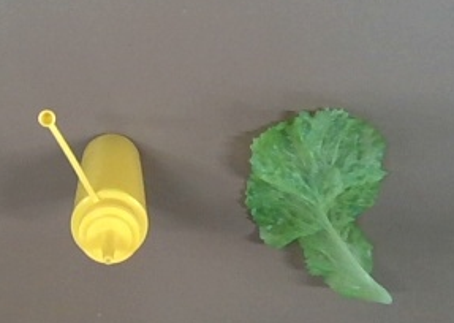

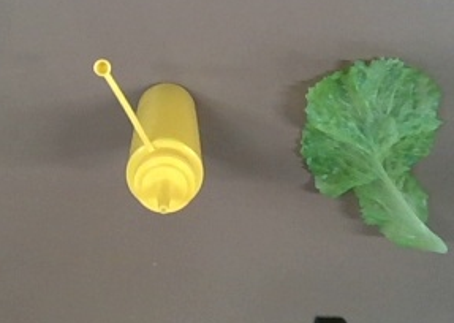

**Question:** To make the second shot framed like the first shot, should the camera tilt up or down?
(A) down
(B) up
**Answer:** B

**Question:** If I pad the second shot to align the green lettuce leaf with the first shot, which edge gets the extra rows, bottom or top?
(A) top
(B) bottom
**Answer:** A

